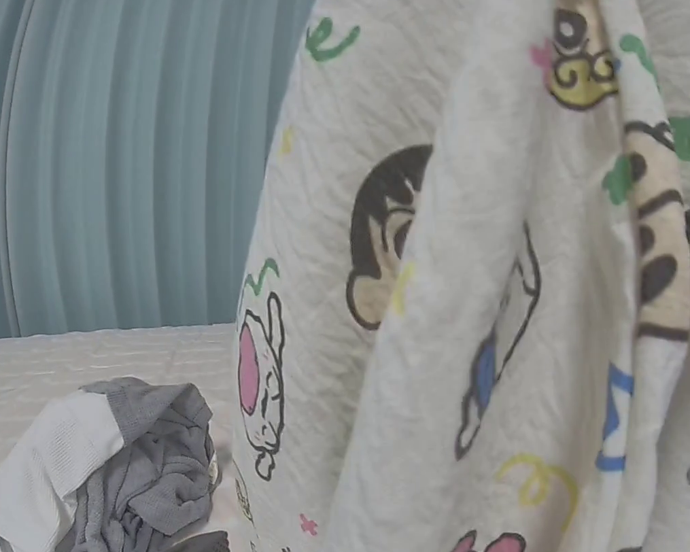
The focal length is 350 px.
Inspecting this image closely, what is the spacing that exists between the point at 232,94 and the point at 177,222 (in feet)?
1.72

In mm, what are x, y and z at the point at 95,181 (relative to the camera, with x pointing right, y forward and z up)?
(-898, 1171, 377)

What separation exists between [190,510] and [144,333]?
2.765ft

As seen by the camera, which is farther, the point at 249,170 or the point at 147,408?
the point at 249,170

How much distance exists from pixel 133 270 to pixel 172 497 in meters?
1.17

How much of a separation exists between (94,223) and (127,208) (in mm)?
134

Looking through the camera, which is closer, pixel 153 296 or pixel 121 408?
pixel 121 408

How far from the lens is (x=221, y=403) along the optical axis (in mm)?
628

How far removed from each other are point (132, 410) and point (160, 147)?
1188 mm

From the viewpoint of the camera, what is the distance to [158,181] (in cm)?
126.3

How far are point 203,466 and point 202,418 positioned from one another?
6.2cm

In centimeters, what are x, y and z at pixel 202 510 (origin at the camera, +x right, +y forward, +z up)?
(-17.4, 33.6, -25.8)

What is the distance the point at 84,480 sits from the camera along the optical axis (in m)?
0.28

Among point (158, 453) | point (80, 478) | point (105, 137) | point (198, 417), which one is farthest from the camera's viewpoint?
point (105, 137)

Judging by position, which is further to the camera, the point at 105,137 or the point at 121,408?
the point at 105,137

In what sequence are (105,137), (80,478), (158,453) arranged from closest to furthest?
1. (80,478)
2. (158,453)
3. (105,137)

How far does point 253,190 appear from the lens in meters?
1.39

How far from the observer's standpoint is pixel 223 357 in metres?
0.86

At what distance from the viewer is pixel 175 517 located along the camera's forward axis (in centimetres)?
30.0

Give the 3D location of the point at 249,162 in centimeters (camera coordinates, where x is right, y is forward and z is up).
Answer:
(-36.9, 137.7, 44.6)

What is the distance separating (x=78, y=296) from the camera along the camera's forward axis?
1.20 m

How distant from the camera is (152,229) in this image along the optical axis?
1.28m

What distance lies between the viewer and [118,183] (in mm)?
1208
